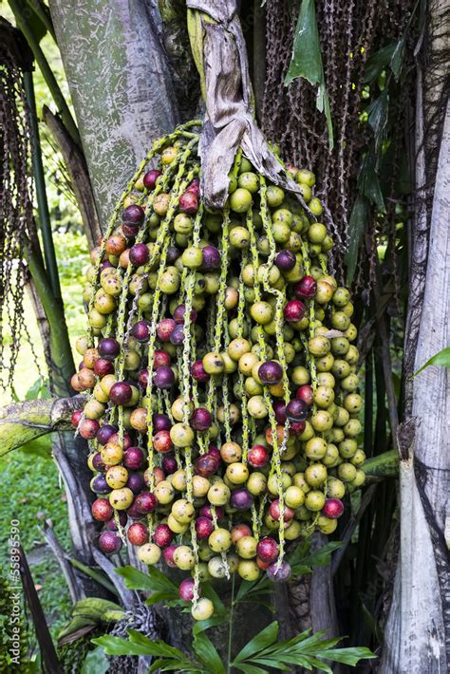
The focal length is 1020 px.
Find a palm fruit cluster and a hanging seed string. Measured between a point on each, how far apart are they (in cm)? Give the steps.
Palm fruit cluster: pixel (216, 371), depth ≈ 90.2 cm
Hanging seed string: pixel (267, 394), depth ≈ 89.4 cm
Difference in the image plane ≈ 4.9 cm
Depth difference = 90.2 - 89.4 = 0.8 cm
Total distance = sqrt(difference in the image plane^2 + depth difference^2) = sqrt(4.9^2 + 0.8^2) = 5.0 cm
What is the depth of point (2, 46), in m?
1.32
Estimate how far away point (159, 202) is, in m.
0.93
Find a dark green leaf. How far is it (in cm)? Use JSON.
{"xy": [356, 234], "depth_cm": 117.6}
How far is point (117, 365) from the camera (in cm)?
94.8
